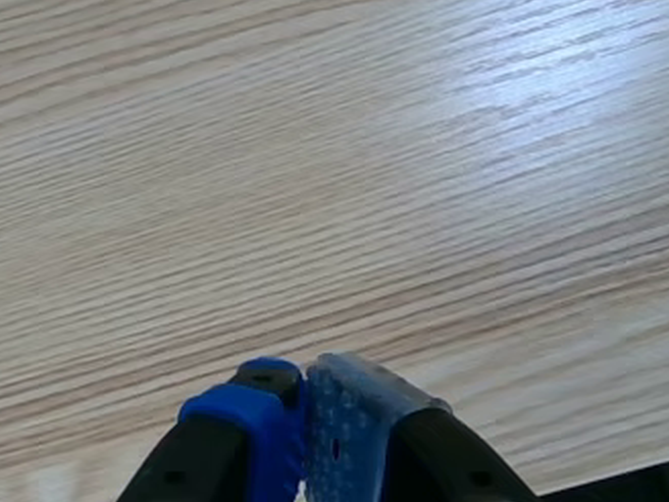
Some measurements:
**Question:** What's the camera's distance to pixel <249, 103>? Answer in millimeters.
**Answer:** 201

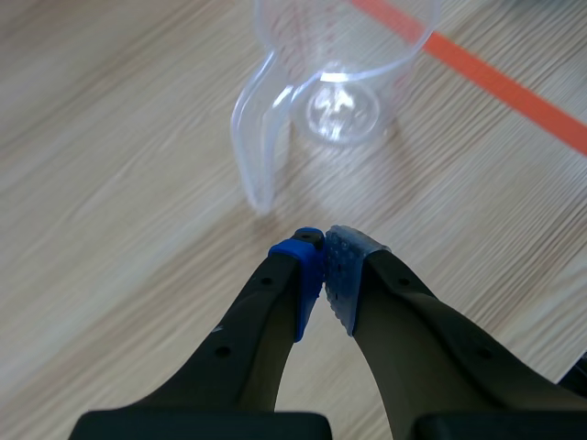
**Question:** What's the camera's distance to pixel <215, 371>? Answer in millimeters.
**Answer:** 63

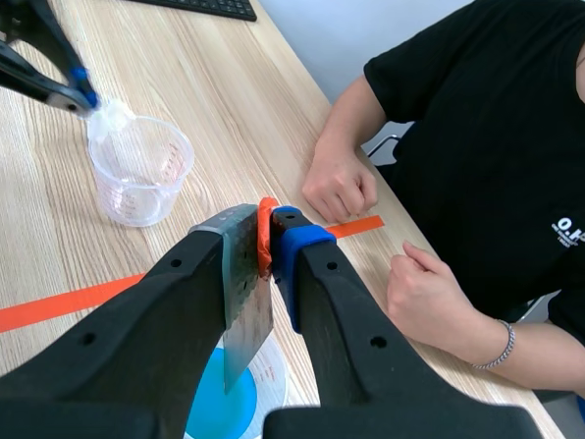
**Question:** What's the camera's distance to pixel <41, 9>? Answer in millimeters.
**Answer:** 264

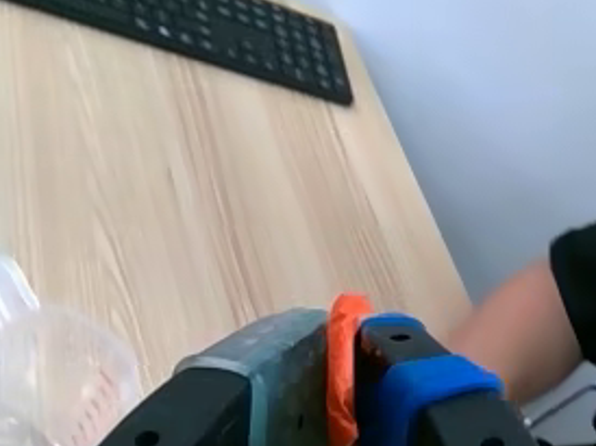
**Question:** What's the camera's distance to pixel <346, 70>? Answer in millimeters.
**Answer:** 898

